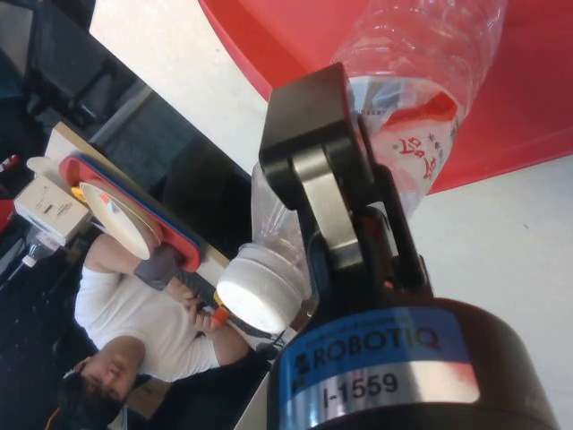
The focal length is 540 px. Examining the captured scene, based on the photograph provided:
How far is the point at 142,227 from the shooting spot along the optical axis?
1212 millimetres

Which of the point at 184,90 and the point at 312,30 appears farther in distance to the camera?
the point at 184,90

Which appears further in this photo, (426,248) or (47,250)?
(47,250)

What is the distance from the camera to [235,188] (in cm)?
175.9

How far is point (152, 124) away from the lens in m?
2.690

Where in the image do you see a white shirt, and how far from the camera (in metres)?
(134, 313), 1.869 metres

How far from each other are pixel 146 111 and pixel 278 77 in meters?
2.306

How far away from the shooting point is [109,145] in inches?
57.65

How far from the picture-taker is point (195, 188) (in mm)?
1616

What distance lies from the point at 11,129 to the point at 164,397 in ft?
5.647

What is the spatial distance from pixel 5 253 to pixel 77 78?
279.9 centimetres

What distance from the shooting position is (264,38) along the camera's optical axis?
43.0 cm

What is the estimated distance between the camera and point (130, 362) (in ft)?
6.009

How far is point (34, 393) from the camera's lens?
397.5 centimetres

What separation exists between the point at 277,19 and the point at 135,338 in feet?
5.393

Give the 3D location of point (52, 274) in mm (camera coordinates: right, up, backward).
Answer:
(-1822, -382, -4235)

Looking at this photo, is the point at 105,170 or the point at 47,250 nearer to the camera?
the point at 105,170

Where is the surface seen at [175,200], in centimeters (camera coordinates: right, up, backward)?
(-32.7, 7.2, -158.4)
